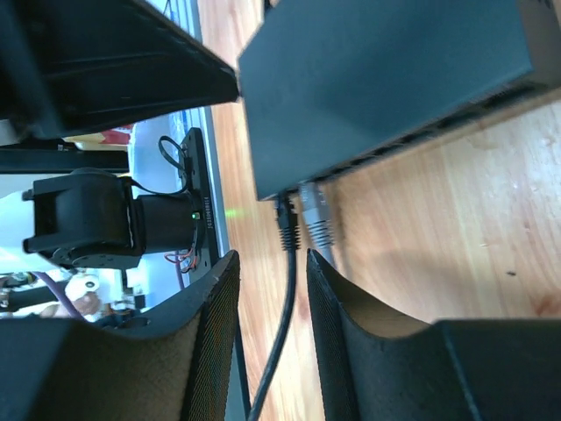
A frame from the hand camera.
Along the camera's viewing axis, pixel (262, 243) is 27 centimeters out.
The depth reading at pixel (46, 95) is 13 centimeters.
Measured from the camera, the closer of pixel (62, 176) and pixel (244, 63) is pixel (244, 63).
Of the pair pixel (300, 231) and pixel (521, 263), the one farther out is pixel (300, 231).
